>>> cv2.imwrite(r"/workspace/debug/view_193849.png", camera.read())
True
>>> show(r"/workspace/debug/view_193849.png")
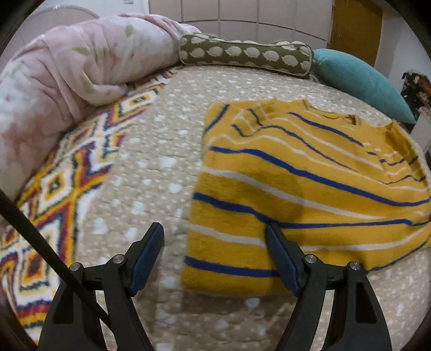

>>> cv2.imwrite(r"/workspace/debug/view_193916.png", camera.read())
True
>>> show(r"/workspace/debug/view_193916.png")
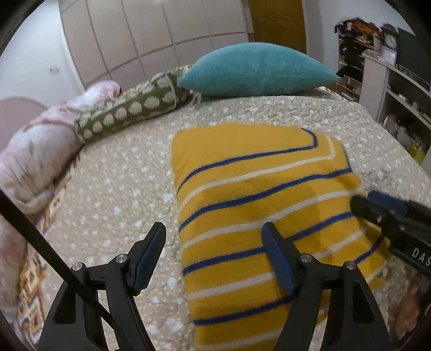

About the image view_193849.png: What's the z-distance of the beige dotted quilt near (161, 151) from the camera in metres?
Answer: 0.183
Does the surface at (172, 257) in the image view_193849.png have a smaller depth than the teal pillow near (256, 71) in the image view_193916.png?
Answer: Yes.
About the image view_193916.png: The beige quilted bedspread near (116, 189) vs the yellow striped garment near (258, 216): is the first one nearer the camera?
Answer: No.
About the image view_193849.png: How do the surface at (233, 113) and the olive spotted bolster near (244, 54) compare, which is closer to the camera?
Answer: surface at (233, 113)
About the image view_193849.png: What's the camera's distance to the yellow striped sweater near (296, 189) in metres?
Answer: 0.112
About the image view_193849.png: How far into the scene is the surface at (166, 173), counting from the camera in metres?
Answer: 0.163
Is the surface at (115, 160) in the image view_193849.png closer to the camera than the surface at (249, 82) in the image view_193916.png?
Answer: Yes.
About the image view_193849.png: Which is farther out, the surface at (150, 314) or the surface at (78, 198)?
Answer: surface at (78, 198)
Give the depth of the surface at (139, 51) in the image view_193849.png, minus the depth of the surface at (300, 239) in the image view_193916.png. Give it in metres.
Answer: 0.174
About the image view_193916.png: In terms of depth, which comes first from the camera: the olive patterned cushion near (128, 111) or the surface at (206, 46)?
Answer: olive patterned cushion near (128, 111)
